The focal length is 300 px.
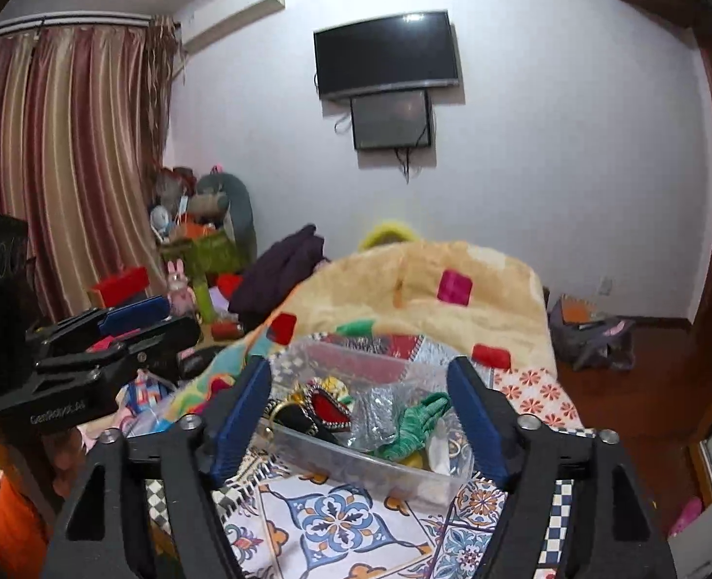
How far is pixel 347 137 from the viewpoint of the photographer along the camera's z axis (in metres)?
1.468

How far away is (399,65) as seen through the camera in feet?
3.771

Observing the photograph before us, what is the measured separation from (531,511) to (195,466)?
0.082 m

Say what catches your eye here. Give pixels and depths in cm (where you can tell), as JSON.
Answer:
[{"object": "clear plastic bin", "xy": [365, 471]}, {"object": "red heart-shaped pouch", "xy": [327, 408], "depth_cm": 30.6}]

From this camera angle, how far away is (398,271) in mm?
799

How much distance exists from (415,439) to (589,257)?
160.9 centimetres

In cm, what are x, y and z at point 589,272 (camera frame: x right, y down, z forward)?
(128.7, -9.0, 129.3)

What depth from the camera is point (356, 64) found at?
3.960 feet

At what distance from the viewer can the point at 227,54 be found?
1.426m

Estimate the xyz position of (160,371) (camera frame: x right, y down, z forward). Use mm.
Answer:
(-557, 235, 707)

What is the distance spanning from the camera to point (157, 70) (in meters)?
1.408

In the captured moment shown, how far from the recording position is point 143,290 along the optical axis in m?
1.085

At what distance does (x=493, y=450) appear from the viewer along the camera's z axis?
7.1 cm

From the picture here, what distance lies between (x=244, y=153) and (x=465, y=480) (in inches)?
78.02

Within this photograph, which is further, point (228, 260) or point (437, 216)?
point (228, 260)

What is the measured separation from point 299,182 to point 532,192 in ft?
4.208

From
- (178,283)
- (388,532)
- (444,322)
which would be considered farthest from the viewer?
(178,283)

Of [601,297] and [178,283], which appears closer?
[178,283]
